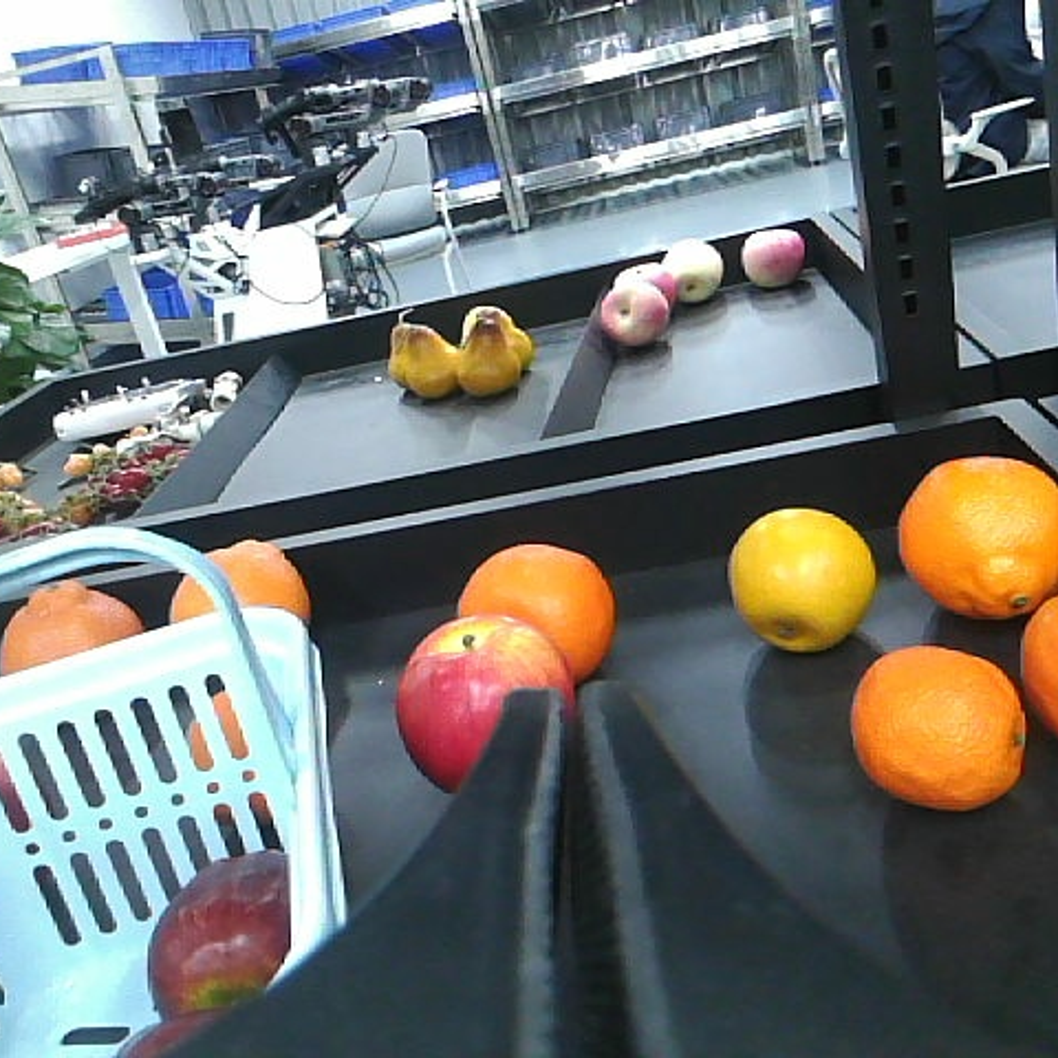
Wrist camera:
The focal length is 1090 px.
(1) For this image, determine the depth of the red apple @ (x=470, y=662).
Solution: 548 mm
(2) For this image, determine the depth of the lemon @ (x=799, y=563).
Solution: 620 mm
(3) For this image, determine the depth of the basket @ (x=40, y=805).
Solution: 527 mm
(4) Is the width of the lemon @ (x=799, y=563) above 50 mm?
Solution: Yes
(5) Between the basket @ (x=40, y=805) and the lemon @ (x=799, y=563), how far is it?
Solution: 409 mm
